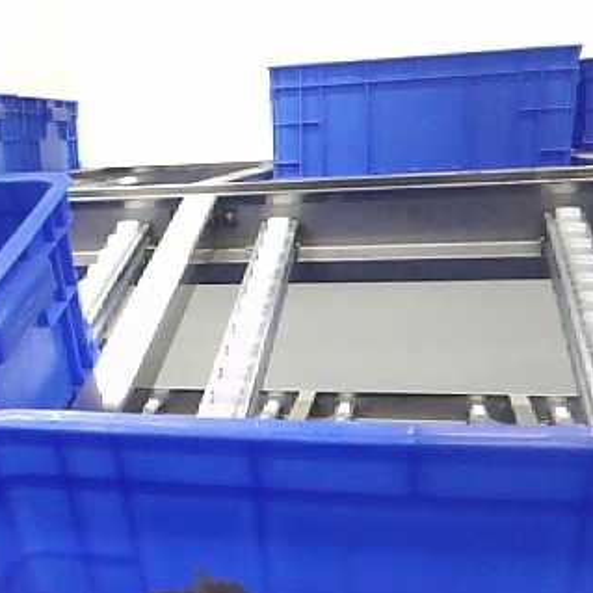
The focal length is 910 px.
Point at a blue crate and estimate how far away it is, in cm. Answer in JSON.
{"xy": [463, 110], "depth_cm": 133.3}
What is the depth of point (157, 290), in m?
0.866
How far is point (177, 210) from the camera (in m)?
1.061
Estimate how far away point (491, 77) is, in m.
1.310
